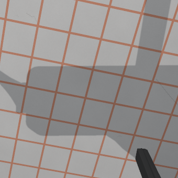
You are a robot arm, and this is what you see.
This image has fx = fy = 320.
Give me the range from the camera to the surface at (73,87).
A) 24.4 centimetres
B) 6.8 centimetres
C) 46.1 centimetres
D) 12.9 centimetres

A

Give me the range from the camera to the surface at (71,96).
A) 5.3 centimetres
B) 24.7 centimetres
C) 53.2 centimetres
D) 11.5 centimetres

B

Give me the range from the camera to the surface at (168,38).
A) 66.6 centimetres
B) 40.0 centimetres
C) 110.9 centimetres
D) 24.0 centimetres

D

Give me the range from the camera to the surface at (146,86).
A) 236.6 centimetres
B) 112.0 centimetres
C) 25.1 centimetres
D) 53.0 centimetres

C

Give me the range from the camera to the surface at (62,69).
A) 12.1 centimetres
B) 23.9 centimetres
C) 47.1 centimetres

B

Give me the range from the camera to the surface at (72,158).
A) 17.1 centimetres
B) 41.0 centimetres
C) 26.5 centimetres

C

